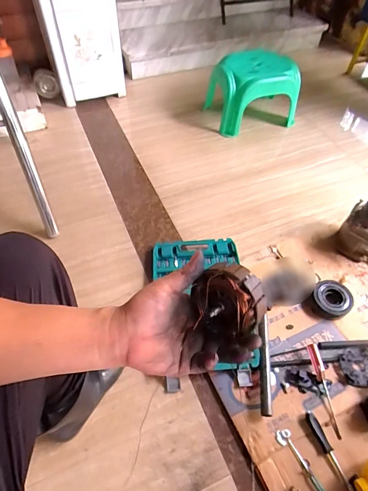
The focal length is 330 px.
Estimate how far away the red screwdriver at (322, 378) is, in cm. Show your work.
Edge pixels: (310, 344), (341, 439)
Actual span parallel to the image plane ≈ 22.9 cm
Span in pixels = sqrt((341 - 310)^2 + (439 - 344)^2) = 100 px
Depth = focal length * actual span / span in pixels = 330 * 22.9 / 100 = 75.6 cm
